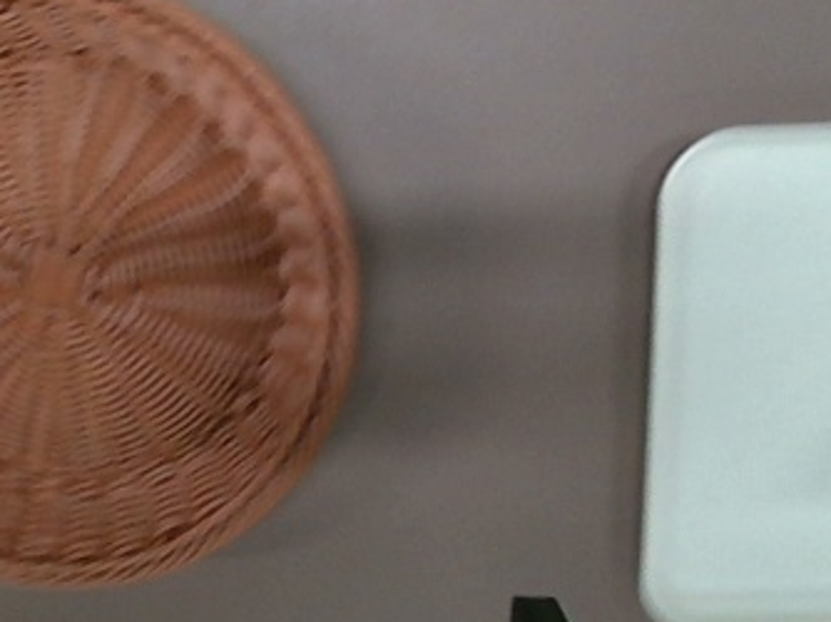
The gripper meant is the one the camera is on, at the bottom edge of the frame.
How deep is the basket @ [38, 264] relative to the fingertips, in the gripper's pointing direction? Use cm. Roughly 32.4 cm.
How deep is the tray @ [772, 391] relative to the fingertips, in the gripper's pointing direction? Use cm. Roughly 31.8 cm.
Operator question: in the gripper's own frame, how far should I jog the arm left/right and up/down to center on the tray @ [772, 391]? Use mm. Right 250 mm / down 47 mm.
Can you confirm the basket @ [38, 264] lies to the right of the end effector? No.
